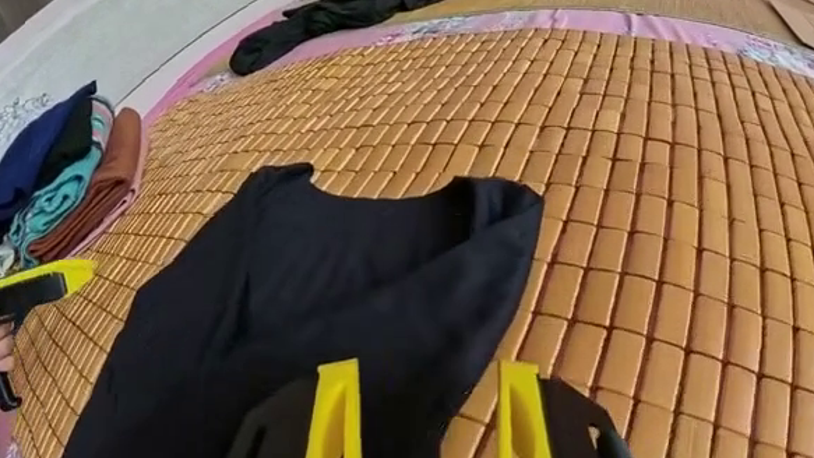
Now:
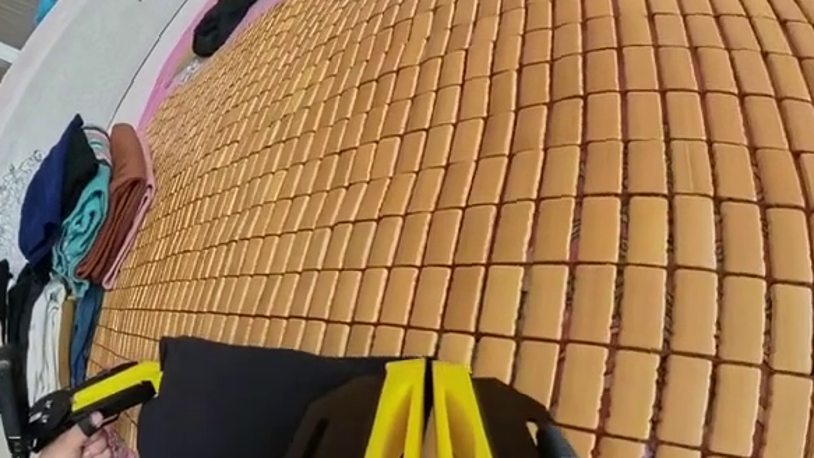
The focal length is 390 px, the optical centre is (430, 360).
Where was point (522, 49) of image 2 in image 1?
[560, 239]
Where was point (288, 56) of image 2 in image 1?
[316, 121]
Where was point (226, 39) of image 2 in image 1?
[264, 67]
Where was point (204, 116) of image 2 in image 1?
[212, 143]
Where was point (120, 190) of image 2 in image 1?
[102, 184]
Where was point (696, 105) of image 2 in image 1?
[715, 376]
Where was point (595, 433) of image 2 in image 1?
out of view
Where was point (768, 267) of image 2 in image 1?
out of view
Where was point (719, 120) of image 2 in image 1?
[732, 401]
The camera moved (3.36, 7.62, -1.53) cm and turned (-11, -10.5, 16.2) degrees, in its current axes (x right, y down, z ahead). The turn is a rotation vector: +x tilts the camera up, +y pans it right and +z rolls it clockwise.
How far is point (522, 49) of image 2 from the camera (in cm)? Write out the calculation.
In image 1: (560, 239)
Lens distortion: too large to triangulate
Depth by eye ≈ 24.3 cm
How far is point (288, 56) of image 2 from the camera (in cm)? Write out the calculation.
In image 1: (316, 121)
Lens distortion: too large to triangulate
Depth by eye ≈ 45.2 cm
